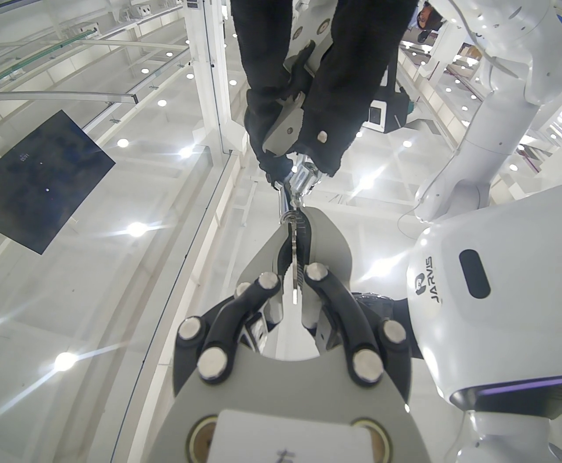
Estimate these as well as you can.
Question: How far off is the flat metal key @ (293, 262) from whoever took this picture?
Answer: Roughly 0.117 meters.

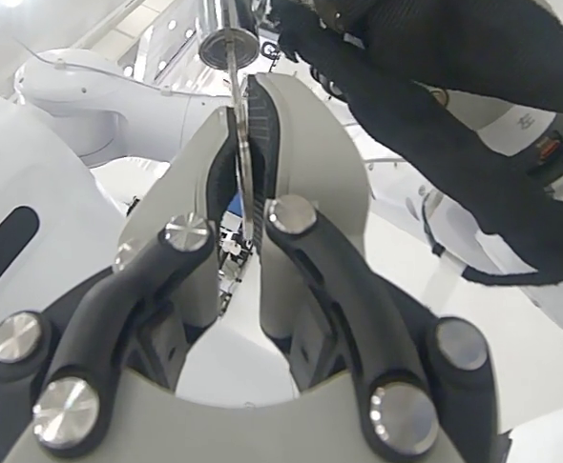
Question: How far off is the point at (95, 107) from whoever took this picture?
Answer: Roughly 0.467 meters.

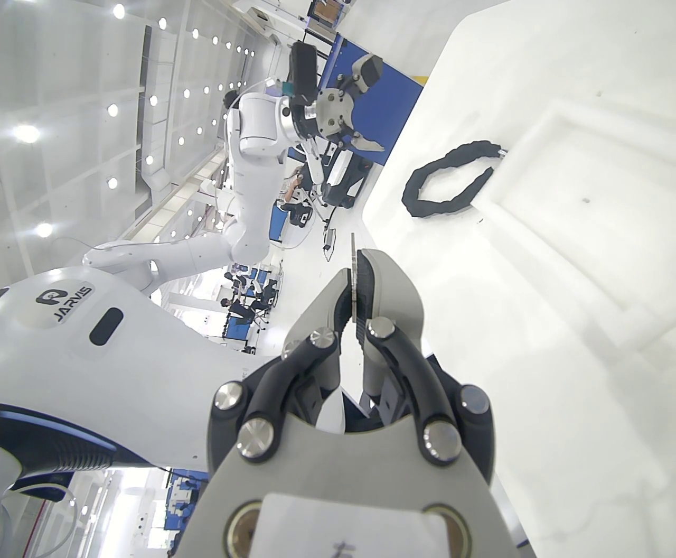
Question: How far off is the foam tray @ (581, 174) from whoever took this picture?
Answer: Roughly 0.272 meters.

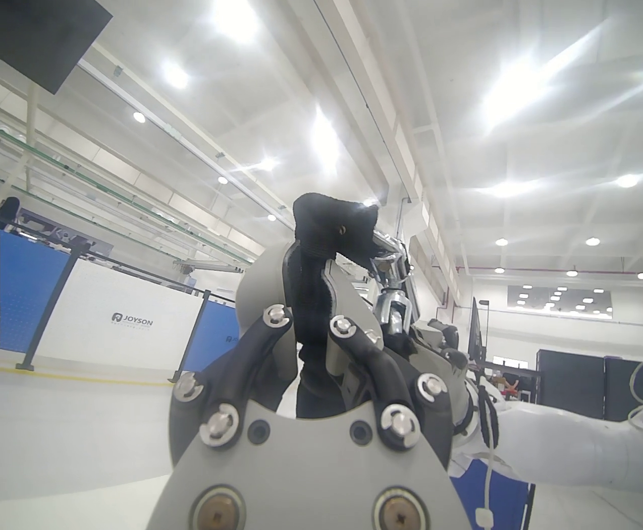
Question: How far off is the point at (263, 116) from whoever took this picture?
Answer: Roughly 4.076 meters.

